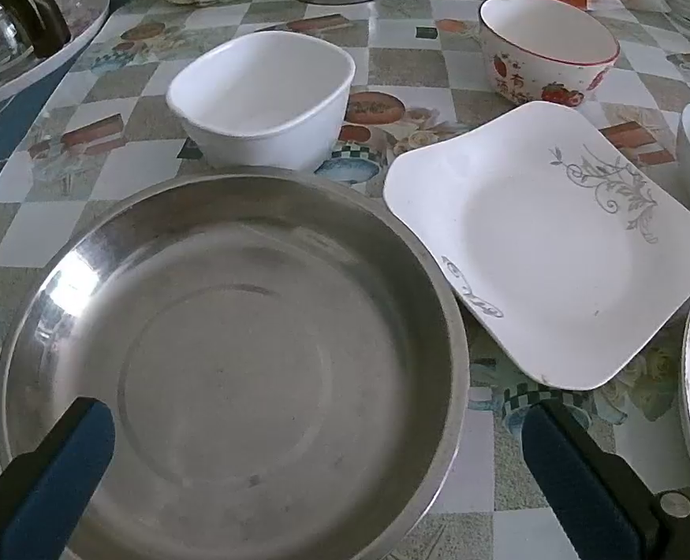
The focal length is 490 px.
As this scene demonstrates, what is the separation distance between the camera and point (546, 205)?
11.07 inches

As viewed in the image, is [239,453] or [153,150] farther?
[153,150]

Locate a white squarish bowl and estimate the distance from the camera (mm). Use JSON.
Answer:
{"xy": [262, 101], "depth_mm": 335}

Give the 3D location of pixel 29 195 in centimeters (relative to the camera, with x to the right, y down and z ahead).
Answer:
(-24.6, -6.5, 31.6)

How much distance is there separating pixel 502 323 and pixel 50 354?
0.784 feet

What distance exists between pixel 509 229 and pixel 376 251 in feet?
0.279

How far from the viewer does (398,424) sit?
0.711 feet

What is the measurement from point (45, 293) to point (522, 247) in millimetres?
272

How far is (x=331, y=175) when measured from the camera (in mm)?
311

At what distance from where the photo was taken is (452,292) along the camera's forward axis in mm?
230

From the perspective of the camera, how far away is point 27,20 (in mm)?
384

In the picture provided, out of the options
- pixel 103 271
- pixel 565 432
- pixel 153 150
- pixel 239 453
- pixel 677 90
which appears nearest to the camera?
pixel 565 432

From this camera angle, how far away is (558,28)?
0.339 m

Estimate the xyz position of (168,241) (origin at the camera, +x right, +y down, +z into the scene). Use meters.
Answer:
(-0.106, -0.023, 0.277)

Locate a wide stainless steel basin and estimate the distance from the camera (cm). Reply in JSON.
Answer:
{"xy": [231, 376], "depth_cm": 23.6}

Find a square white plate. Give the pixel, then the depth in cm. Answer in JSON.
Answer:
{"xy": [546, 242], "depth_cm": 26.6}

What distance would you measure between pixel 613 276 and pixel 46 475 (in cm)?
27.9

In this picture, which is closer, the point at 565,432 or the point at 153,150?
the point at 565,432

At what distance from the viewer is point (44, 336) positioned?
229 millimetres

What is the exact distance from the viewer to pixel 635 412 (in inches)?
8.38
